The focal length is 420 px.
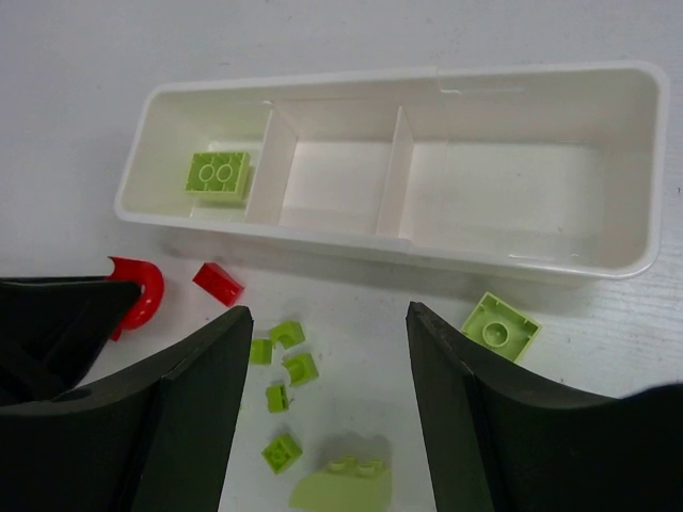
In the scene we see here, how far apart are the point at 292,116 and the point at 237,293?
0.410ft

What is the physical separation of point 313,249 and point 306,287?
0.106 feet

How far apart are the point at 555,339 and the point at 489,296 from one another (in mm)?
44

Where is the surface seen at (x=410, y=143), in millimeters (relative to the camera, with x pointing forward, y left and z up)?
(261, -41, 72)

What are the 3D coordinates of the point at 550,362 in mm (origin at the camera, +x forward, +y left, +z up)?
(220, -109, -54)

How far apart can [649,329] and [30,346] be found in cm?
31.3

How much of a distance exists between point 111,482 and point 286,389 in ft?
0.70

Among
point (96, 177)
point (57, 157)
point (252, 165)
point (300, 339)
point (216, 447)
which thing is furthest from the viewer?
point (57, 157)

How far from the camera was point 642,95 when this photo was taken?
0.18 metres

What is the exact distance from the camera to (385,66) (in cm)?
29.8

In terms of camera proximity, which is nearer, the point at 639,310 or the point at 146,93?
the point at 639,310

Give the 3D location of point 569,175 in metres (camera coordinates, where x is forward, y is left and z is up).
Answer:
(0.235, -0.127, 0.047)

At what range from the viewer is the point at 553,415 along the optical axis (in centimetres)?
4.5

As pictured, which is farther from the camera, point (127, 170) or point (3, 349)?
point (127, 170)

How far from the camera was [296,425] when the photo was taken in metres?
0.26

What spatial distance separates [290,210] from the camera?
11.54 inches

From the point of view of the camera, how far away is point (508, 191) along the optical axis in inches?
9.67

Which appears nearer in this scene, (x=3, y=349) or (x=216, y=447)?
(x=216, y=447)

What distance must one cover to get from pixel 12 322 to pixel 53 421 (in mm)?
205

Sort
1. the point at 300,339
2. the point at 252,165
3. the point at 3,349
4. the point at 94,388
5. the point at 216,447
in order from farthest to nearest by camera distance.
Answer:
the point at 252,165 → the point at 300,339 → the point at 3,349 → the point at 216,447 → the point at 94,388

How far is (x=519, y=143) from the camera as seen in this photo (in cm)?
24.9

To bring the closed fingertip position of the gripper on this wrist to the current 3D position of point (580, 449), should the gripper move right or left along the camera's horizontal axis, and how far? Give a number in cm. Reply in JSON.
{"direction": "right", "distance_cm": 3.1}

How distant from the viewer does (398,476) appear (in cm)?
23.4

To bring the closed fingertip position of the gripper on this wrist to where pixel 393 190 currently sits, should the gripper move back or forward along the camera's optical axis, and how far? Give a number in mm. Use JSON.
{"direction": "forward", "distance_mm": 91}

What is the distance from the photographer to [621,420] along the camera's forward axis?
0.04 m

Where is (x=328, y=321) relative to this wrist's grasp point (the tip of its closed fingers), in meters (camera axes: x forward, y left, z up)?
(0.121, 0.005, -0.021)

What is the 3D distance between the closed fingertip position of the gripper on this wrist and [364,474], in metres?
0.11
